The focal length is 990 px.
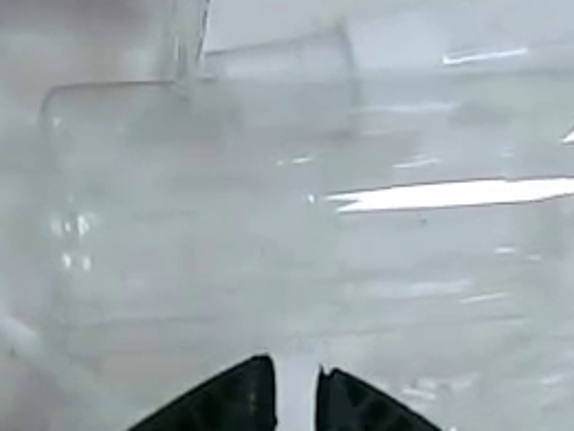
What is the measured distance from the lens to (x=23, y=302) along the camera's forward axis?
172 mm

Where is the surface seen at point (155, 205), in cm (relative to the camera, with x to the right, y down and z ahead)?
(-2.4, -0.2, 18.2)

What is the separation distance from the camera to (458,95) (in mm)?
200

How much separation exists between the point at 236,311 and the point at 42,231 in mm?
37

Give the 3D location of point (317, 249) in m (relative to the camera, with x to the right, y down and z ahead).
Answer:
(0.006, 0.006, 0.180)

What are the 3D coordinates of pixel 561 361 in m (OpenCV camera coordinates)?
(0.049, 0.026, 0.175)

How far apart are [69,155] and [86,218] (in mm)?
14

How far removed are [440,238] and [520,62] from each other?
0.05m

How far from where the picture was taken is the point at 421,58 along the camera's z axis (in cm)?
20.2

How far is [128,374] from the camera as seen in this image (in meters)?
0.17

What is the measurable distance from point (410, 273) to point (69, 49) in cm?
7.9

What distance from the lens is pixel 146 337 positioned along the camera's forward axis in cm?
17.2

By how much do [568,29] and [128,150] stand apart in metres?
0.10

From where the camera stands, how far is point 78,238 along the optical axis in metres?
0.18

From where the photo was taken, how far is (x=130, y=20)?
20.2 centimetres

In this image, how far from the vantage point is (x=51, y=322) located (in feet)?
0.56

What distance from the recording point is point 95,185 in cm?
18.3

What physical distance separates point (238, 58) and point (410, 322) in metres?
0.06
